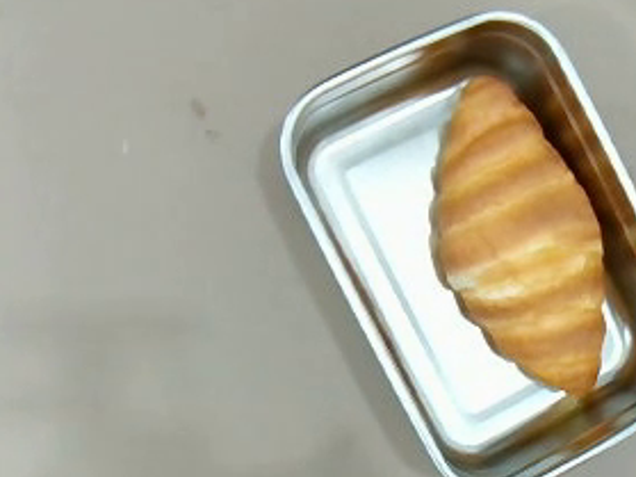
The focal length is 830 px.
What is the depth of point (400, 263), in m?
0.37
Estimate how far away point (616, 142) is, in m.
0.39
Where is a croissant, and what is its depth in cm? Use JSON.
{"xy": [518, 236], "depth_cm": 33.9}
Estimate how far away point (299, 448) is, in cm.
37.4
